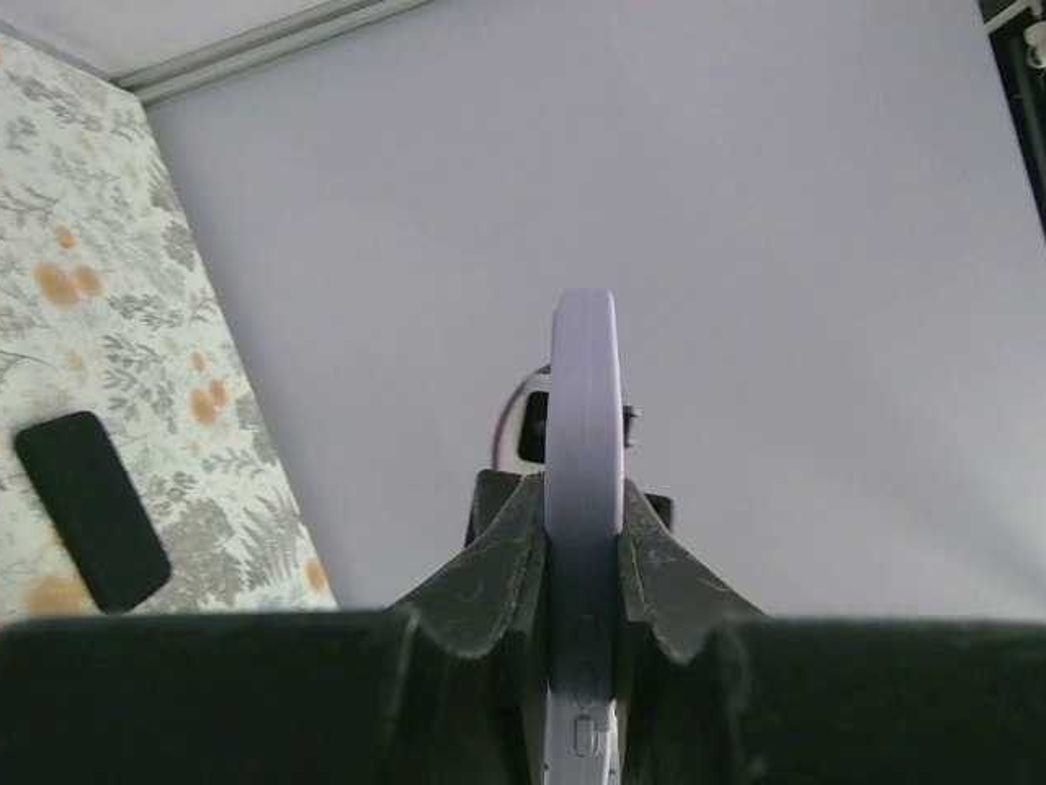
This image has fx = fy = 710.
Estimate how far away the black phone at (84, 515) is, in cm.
53.5
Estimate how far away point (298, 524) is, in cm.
83.0
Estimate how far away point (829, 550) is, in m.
0.869
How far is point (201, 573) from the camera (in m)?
0.630
